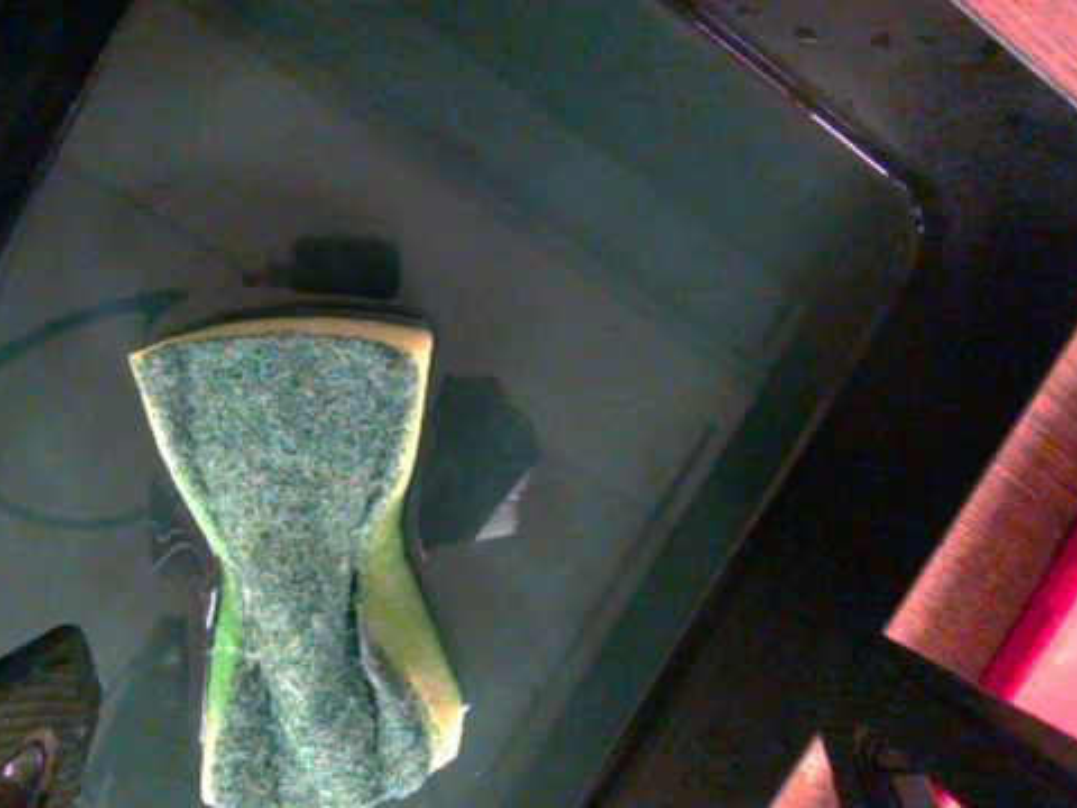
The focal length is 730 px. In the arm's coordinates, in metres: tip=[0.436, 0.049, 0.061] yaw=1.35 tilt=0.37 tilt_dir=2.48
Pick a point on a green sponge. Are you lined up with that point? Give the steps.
Green sponge: pixel (301, 539)
Spot straight below the gripper: (411, 539)
Error right in the picture ≈ -0.021 m
Error up in the picture ≈ 0.006 m
Picture right, in the arm's axes = (cos(yaw), sin(yaw)) = (cos(1.35), sin(1.35)) = (0.219, 0.976)
Picture up, in the arm's axes = (-sin(yaw), cos(yaw)) = (-0.976, 0.219)
Move = error right × picture right + error up × picture up = -0.021 × (0.219, 0.976) + 0.006 × (-0.976, 0.219) = (-0.010, -0.019) m
Target = tip + move = (0.436, 0.049) + (-0.010, -0.019) = (0.426, 0.030) m
Length of the move = √((-0.010)² + (-0.019)²) = 0.021 m
Lined up (within 0.02 m)? 0.021 ≥ 0.02, so no
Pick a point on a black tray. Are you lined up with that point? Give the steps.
Black tray: pixel (907, 270)
Spot straight below the gripper: (411, 539)
Error right in the picture ≈ 0.118 m
Error up in the picture ≈ 0.057 m
Picture right, in the arm's axes = (cos(yaw), sin(yaw)) = (cos(1.35), sin(1.35)) = (0.219, 0.976)
Picture up, in the arm's axes = (-sin(yaw), cos(yaw)) = (-0.976, 0.219)
Move = error right × picture right + error up × picture up = 0.118 × (0.219, 0.976) + 0.057 × (-0.976, 0.219) = (-0.030, 0.128) m
Target = tip + move = (0.436, 0.049) + (-0.030, 0.128) = (0.406, 0.177) m
Length of the move = √((-0.030)² + 0.128²) = 0.131 m
Lined up (within 0.02 m)? 0.131 ≥ 0.02, so no
